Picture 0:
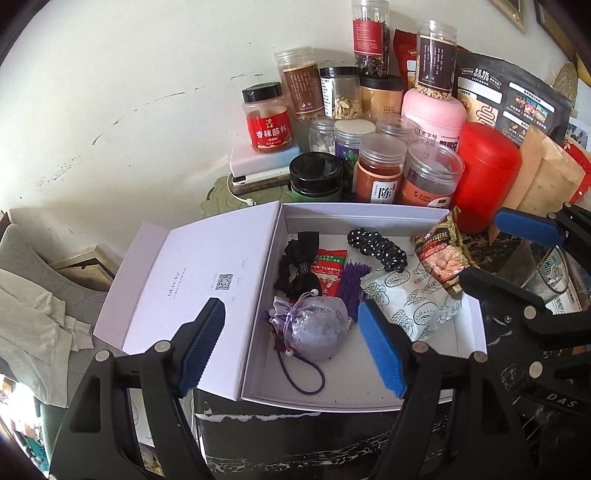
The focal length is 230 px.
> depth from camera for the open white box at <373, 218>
0.282 m
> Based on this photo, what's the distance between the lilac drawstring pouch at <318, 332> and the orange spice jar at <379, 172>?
0.191 m
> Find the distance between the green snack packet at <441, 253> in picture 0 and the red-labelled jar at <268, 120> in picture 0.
0.294 m
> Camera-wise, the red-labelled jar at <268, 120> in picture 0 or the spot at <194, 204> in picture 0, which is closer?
the red-labelled jar at <268, 120> in picture 0
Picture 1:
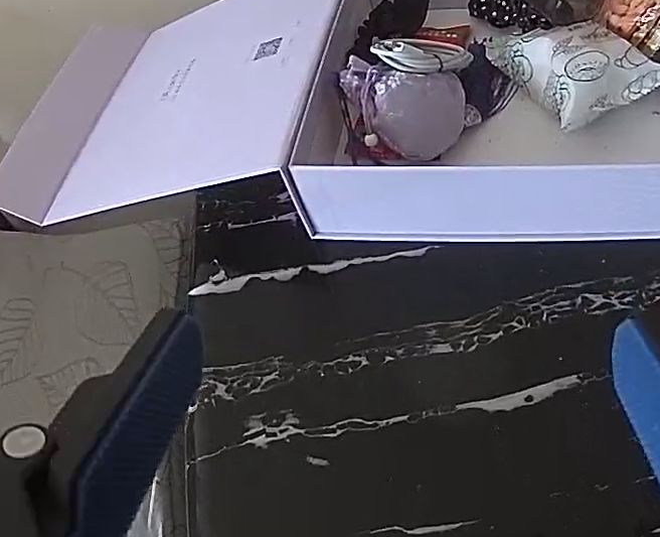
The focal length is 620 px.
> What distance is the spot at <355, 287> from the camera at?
0.341 m
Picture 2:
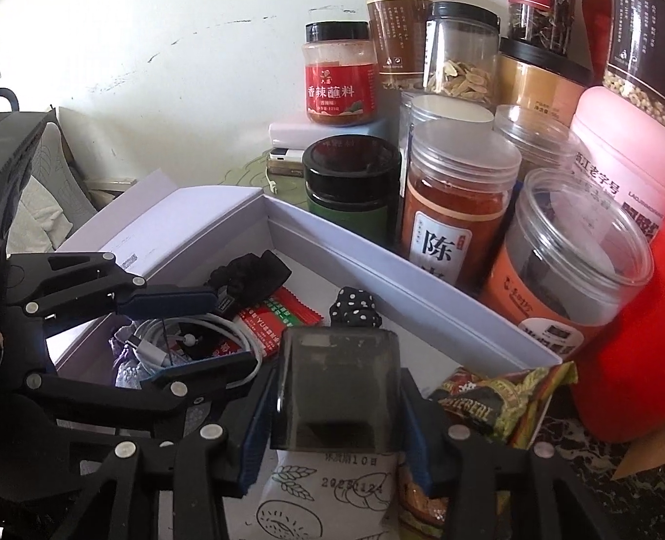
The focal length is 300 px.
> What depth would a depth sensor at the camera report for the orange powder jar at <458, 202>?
0.139 m
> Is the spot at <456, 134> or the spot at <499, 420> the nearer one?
the spot at <499, 420>
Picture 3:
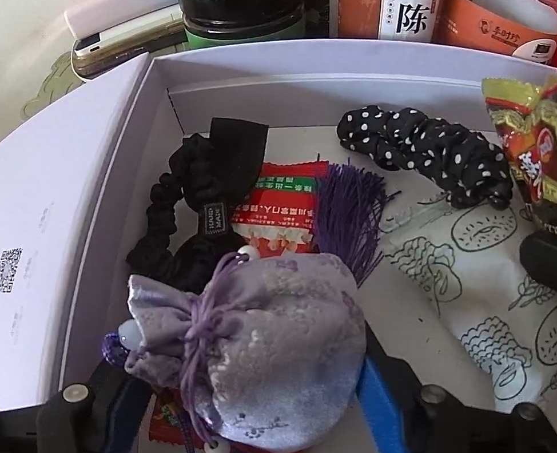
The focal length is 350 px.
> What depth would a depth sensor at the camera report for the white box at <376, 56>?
0.153 m
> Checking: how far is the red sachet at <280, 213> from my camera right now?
0.158 m
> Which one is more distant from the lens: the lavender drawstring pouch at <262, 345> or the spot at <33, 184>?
the spot at <33, 184>
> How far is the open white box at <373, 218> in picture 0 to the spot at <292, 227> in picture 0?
0.110 m
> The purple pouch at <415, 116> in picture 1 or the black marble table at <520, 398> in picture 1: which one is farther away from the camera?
the purple pouch
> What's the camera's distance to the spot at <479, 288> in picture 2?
0.177 m
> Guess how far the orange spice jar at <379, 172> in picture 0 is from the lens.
0.249 m
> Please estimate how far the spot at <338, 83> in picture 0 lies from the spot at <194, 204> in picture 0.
0.386 m
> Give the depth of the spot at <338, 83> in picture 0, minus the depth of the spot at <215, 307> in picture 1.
-0.086 m
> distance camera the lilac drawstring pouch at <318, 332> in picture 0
0.191 m
